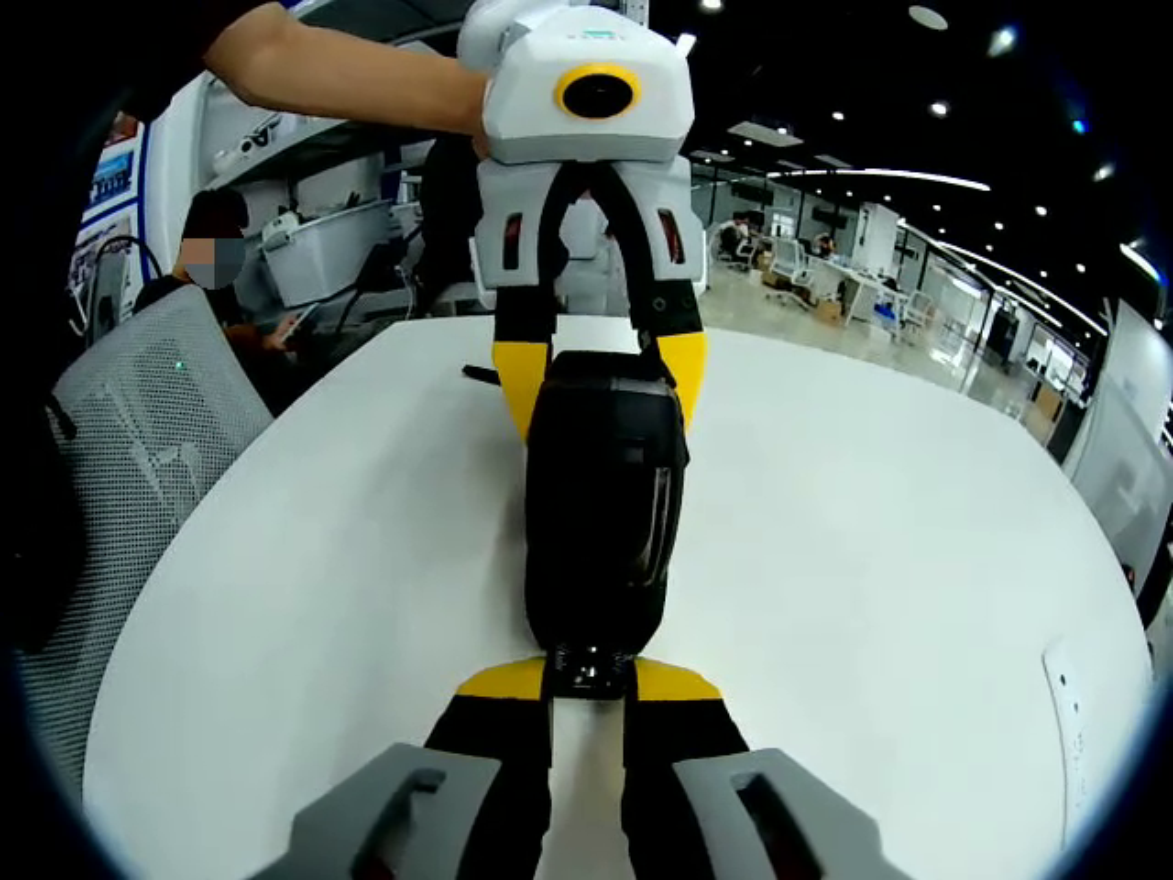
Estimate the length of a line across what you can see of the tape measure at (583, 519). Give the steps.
Physical size ≈ 4.1 cm
Opposite edges: (526, 518), (676, 523)
Apparent size = √((676 − 526)² + (523 − 518)²) = 150 px
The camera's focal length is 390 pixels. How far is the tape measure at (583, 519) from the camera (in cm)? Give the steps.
Distance from the camera = focal length × physical size ÷ apparent size = 390 × 4.1 ÷ 150 = 10.7 cm
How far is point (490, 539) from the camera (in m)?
0.179
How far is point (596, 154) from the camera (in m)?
0.117
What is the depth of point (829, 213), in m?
4.029
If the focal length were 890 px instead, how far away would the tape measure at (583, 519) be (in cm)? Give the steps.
Distance from the camera = focal length × physical size ÷ apparent size = 890 × 4.1 ÷ 150 = 24.3 cm
